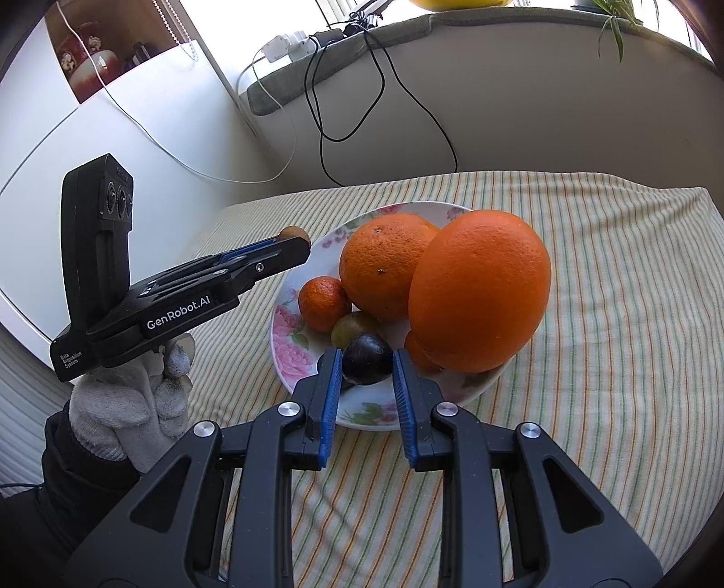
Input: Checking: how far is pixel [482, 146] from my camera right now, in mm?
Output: 402 millimeters.
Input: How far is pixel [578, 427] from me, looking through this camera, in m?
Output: 0.102 meters.
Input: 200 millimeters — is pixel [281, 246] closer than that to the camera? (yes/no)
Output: Yes.
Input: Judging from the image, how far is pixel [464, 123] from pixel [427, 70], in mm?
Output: 108 millimeters.
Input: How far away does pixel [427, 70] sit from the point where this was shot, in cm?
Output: 32.8 centimeters.
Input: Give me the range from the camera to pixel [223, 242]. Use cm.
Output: 40.3 centimeters.
